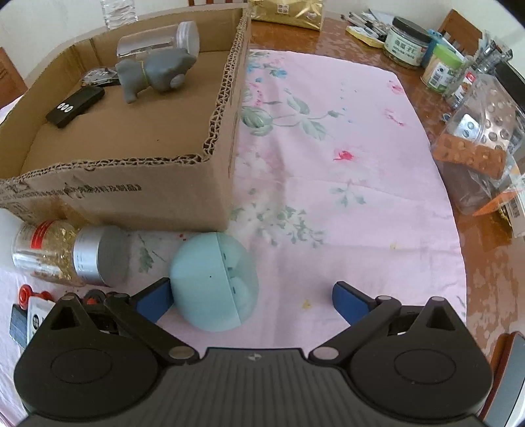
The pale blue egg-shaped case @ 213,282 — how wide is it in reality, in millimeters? around 46 millimeters
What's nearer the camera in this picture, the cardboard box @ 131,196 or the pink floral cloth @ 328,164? the cardboard box
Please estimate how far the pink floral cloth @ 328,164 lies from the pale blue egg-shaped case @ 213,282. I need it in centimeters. around 13.2 centimeters
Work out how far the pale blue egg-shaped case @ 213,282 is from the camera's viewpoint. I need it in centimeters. around 11.5 centimeters
